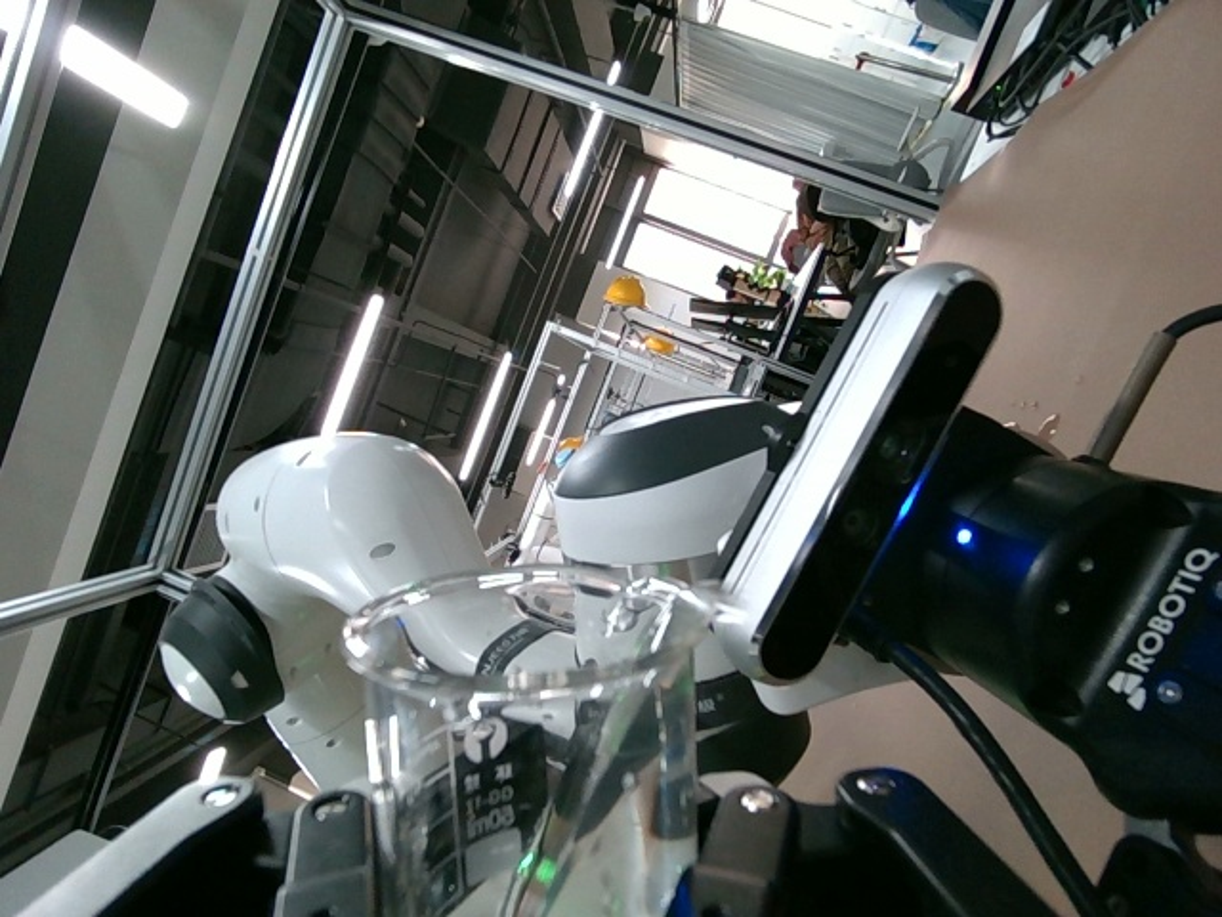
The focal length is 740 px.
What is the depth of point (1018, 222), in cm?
83.6
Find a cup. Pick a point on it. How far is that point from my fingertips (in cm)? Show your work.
Where the fingertips would meet: pixel (566, 730), depth ≈ 16.4 cm
Cup: pixel (531, 721), depth ≈ 9.6 cm
Forward = object depth - fingertip depth = 9.6 - 16.4 = -6.8 cm
Right of the fingertips ≈ 0.0 cm
Down from the fingertips ≈ -2.6 cm
Total distance = sqrt(forward^2 + right^2 + down^2) = sqrt((-6.8)^2 + 0.0^2 + (-2.6)^2) = 7.3 cm
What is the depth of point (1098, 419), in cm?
51.4
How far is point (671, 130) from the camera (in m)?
1.330
